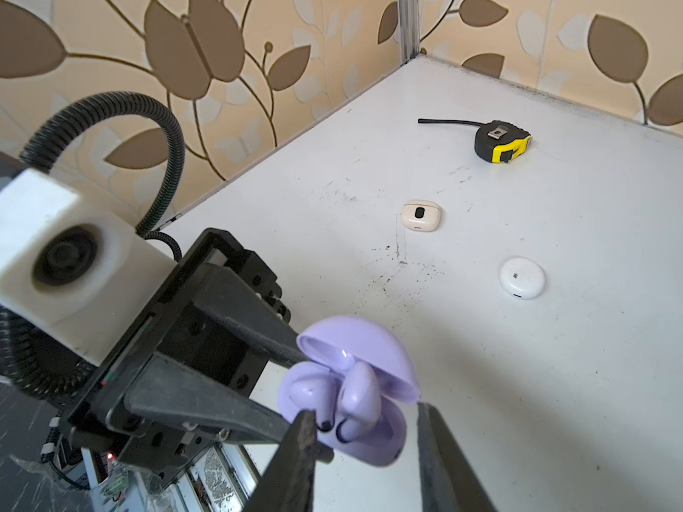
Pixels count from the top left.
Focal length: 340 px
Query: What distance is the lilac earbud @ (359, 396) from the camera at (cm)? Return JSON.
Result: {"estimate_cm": 10.9}
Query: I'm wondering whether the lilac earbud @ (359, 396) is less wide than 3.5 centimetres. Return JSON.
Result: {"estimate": true}
